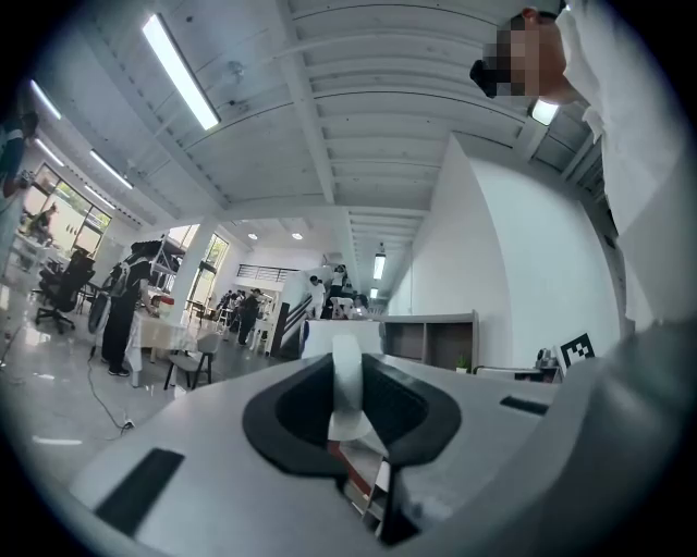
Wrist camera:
Farther one, the point at [368, 175] or the point at [271, 284]?
The point at [271, 284].
I'd like to know which is nearer the camera: the point at [197, 258] or the point at [261, 256].
The point at [197, 258].
I want to know how far the point at [351, 247] is from the camera. In feet, please.
~10.2 ft.
In terms of depth, which comes first from the camera: the point at [368, 264] or the point at [245, 353]?
The point at [245, 353].
